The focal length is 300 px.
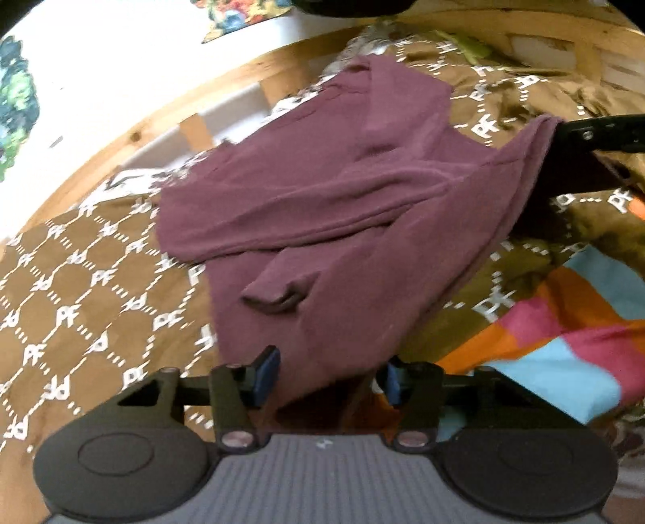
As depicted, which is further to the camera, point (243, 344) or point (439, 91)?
point (439, 91)

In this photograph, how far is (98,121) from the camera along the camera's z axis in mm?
418

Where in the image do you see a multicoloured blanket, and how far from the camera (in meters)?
(564, 335), 0.129 meters

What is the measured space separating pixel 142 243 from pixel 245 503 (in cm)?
41.6

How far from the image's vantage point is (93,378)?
0.736 feet

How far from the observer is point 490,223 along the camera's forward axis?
0.106m

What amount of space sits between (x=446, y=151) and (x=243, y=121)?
459 mm

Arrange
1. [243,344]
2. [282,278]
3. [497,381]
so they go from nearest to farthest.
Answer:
[497,381] → [243,344] → [282,278]

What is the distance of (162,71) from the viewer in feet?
1.443

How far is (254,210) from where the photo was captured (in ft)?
0.984

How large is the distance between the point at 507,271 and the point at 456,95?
0.298 metres

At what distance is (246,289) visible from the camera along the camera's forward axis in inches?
9.78

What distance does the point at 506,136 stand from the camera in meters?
0.278

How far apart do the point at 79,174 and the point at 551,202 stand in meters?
0.721

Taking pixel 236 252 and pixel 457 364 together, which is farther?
pixel 236 252

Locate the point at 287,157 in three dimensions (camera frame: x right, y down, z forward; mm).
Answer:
(-51, -161, 369)

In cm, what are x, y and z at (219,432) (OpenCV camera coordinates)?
(-2.5, 3.6, 6.1)

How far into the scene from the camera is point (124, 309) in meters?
0.295
